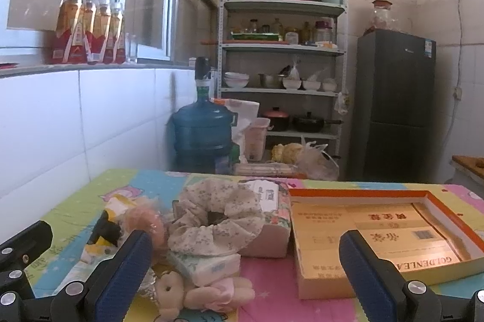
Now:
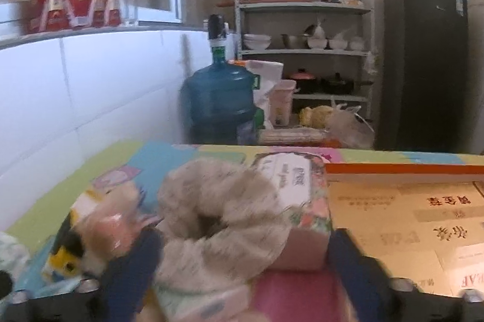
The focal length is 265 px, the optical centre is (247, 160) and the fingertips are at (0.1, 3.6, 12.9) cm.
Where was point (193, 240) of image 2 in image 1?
[205, 226]
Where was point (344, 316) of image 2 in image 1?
[300, 278]
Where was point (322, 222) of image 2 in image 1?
[285, 222]
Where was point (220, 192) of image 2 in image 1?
[223, 197]
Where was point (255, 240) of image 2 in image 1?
[244, 225]
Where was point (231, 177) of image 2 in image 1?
[230, 188]
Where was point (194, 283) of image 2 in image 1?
[207, 250]
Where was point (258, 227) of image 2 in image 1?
[245, 218]
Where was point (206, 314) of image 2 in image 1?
[215, 269]
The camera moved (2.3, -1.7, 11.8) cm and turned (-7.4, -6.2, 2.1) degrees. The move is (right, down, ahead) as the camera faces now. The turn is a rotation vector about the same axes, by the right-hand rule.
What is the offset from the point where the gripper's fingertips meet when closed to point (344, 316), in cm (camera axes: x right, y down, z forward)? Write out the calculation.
In image 1: (300, 278)
Lens distortion: too large to triangulate
Estimated depth ≈ 15.0 cm
Right of the camera ≈ 6.7 cm
Down from the camera ≈ 10.7 cm
From the fingertips = (right, down, depth) − fingertips = (6.7, 10.7, 15.0) − (0.1, 3.6, 12.9) = (6.6, 7.1, 2.1) cm
Would closing now pinch that exact spot? no
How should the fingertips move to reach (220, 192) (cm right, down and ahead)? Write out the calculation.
In image 1: (223, 197)
Lens distortion: small
Corrected for the turn = (223, 197) rotated by (7.4, 6.2, -2.1) degrees = (253, 163)
Shift in x = 253 − 220 = 33 px
Pixels from centre = 253 − 247 = 6 px
Depth = (focal length × move right − pixels from centre × move ahead) ÷ shift = (265 × 2.3 − 6 × 11.8) ÷ 33 = (609.5 − 70.8) ÷ 33 = 538.7 ÷ 33 = 16.3 cm
Right of the camera = (x − centre x) × depth ÷ focal length = (220 − 247) × 16.3 ÷ 265 = -1.7 cm
Down from the camera = (y − centre y) × depth ÷ focal length = (192 − 160) × 16.3 ÷ 265 = 2.0 cm
From the fingertips = (right, down, depth) − fingertips = (-1.7, 2.0, 16.3) − (0.1, 3.6, 12.9) = (-1.8, -1.6, 3.4) cm
Would closing now pinch that exact spot? no
